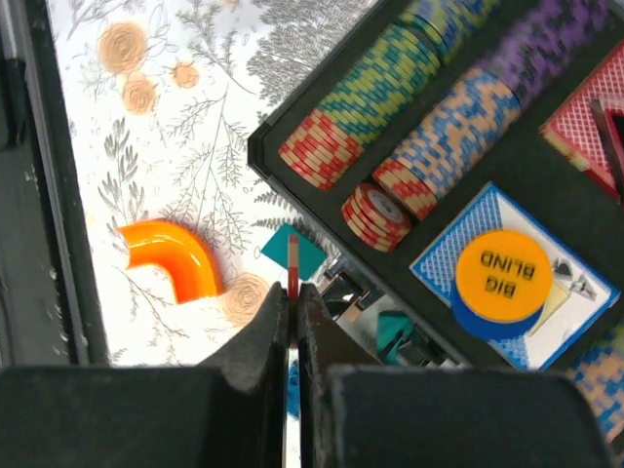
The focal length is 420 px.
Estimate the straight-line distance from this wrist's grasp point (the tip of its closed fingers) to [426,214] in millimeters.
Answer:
121

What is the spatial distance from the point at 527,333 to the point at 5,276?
1.215 feet

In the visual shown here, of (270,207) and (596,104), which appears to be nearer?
(596,104)

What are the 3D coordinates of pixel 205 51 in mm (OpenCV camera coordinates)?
(-80, -137, 313)

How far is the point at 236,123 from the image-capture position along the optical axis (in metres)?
0.310

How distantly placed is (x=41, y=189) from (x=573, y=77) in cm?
37.0

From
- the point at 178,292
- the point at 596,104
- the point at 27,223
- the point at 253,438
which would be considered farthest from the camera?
the point at 27,223

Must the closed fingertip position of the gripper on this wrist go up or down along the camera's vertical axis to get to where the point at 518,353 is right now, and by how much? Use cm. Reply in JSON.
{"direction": "down", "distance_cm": 4.5}

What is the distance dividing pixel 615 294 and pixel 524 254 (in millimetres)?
54

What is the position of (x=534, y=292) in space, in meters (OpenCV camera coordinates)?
(0.117, 0.031, 0.224)

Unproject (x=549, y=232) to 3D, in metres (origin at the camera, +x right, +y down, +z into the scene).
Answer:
(0.128, -0.001, 0.232)

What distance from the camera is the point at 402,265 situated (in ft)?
0.806

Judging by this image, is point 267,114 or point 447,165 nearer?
point 447,165

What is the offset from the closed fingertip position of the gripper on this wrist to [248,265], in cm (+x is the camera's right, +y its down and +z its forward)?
(-4.1, 0.3, 15.9)

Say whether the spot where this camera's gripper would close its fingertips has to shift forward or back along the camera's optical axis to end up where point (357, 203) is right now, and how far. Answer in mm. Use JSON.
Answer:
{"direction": "forward", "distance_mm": 92}

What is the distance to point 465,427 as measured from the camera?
3.1 centimetres

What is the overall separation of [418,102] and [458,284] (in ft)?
0.348

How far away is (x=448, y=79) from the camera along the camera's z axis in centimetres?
24.7

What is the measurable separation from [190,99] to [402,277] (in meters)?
0.202

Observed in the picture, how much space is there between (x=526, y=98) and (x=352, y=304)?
5.92 inches

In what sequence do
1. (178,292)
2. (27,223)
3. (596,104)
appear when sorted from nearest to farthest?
(596,104), (178,292), (27,223)

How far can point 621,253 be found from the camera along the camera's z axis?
9.28 inches

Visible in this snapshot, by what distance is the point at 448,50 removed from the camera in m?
0.240

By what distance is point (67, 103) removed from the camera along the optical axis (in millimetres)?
321

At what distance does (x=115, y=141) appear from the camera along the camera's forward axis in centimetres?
31.7

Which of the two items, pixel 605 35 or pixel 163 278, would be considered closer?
pixel 605 35

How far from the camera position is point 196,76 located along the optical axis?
0.313 m
